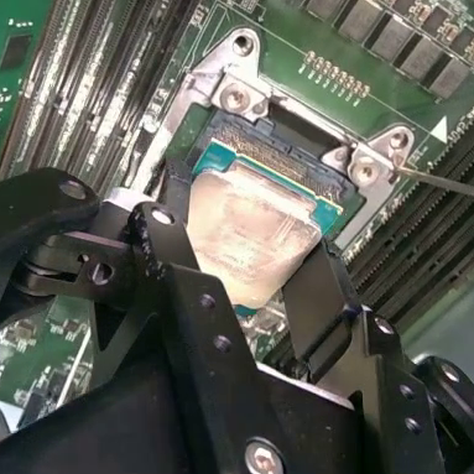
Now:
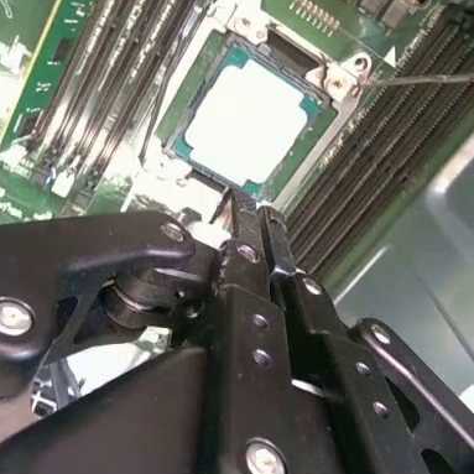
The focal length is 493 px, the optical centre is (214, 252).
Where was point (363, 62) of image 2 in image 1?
[402, 138]
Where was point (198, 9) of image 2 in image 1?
[171, 78]
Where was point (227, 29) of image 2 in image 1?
[211, 103]
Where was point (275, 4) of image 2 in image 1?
[278, 66]
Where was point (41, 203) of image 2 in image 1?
out of view
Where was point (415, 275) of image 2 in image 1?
hidden
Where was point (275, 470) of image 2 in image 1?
on the gripper
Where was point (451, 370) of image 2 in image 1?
out of view
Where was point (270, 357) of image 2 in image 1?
on the gripper
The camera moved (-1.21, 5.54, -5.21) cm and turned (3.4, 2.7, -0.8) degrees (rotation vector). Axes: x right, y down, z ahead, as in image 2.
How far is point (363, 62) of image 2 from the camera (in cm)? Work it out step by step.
In image 1: (402, 138)
Lens distortion: small
Without the rotation = (402, 138) rotated by (-3.4, -2.7, 0.8) degrees = (375, 172)
Shift in y = 172 - 62 = 110 px
Pixels from centre = 172 - 252 = -80 px
Depth = (focal length × move down - pixels from centre × move ahead) / shift = (493 × 5.54 - (-80) × (-5.21)) / 110 = (2731.22 - 416.8) / 110 = 2314.42 / 110 = 21.0 cm
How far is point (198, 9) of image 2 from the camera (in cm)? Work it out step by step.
In image 1: (171, 78)
Lens distortion: small
Without the rotation = (171, 78) rotated by (-3.4, -2.7, 0.8) degrees = (151, 109)
Shift in y = 109 - 9 = 100 px
Pixels from centre = 109 - 252 = -143 px
Depth = (focal length × move down - pixels from centre × move ahead) / shift = (493 × 5.54 - (-143) × (-5.21)) / 100 = (2731.22 - 745.03) / 100 = 1986.19 / 100 = 19.9 cm
